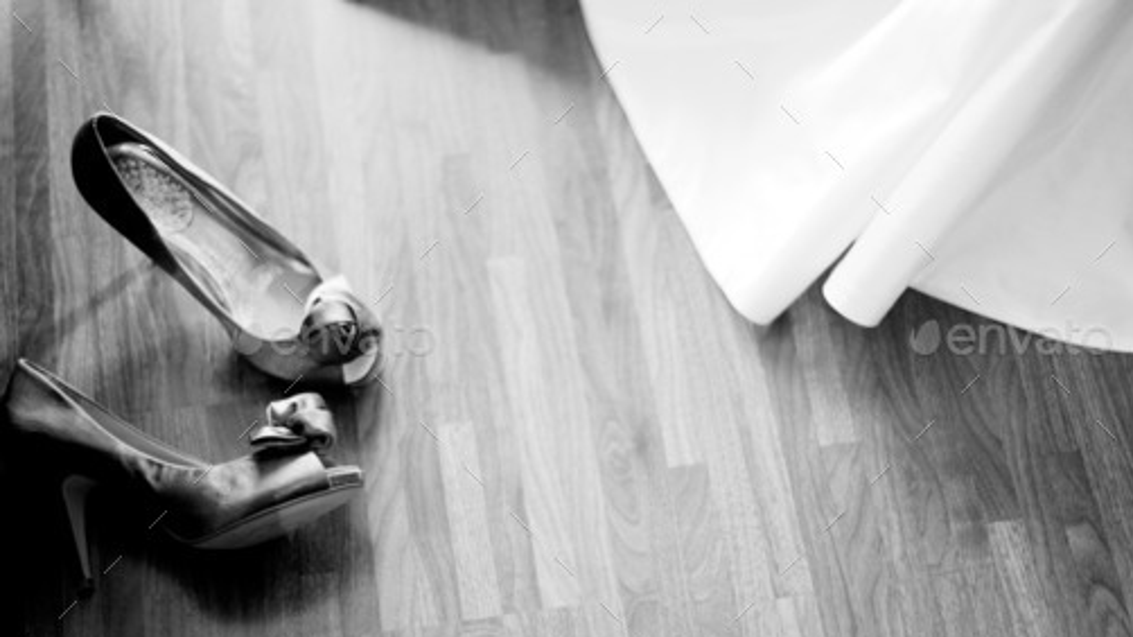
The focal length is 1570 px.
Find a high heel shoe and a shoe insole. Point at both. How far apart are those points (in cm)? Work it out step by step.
High heel shoe: at (226, 258), depth ≈ 100.8 cm
Shoe insole: at (217, 249), depth ≈ 100.8 cm
Offset across the image ≈ 0.8 cm
Depth offset = 100.8 − 100.8 = 0.0 cm
Total distance = √(offset across the image² + depth offset²) = √(0.8² + 0.0²) = 0.8 cm
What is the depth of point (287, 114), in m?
1.068
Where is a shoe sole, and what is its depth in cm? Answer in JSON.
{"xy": [274, 520], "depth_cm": 93.4}
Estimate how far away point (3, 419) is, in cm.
93.1
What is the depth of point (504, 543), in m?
0.987
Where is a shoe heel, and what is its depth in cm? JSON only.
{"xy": [80, 525], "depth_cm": 95.6}
